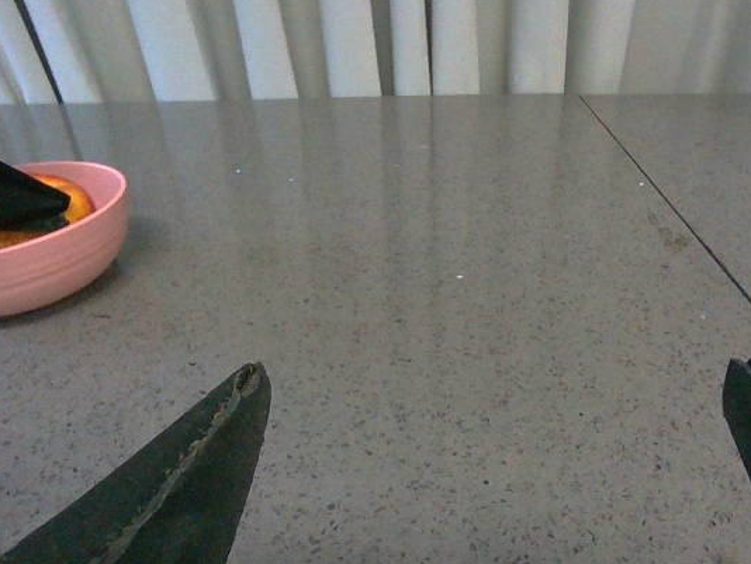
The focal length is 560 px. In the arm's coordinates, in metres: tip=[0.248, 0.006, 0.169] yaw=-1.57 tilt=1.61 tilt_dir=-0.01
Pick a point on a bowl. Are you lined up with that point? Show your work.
Bowl: at (47, 249)
Going straight down, the gripper lands: below the image
Offset right in the image ≈ -0.209 m
Offset up in the image ≈ 0.174 m
Image right, in the arm's axes = (cos(yaw), sin(yaw)) = (cos(-1.57), sin(-1.57)) = (0.001, -1.000)
Image up, in the arm's axes = (-sin(yaw), cos(yaw)) = (1.000, 0.001)
Move = offset right × image right + offset up × image up = -0.209 × (0.001, -1.000) + 0.174 × (1.000, 0.001) = (0.174, 0.209) m
Goal = tip + move = (0.248, 0.006) + (0.174, 0.209) = (0.422, 0.215) m
Length of the move = √(0.174² + 0.209²) = 0.272 m
Lined up (within 0.02 m)? 0.272 ≥ 0.02, so no
